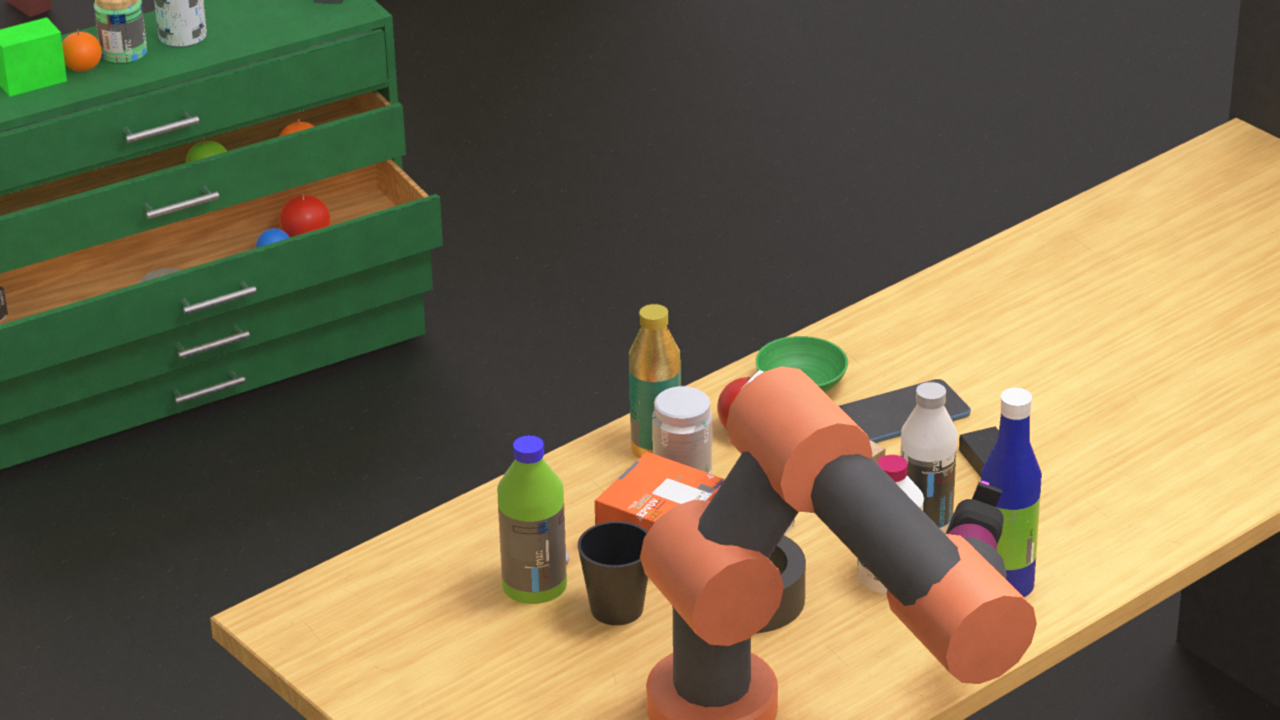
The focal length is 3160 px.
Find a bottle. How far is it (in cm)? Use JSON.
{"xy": [532, 526], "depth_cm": 315.7}
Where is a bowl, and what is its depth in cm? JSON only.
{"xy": [807, 358], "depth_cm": 355.5}
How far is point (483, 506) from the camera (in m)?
3.351
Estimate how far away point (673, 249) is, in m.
5.403
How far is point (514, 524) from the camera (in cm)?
316.0
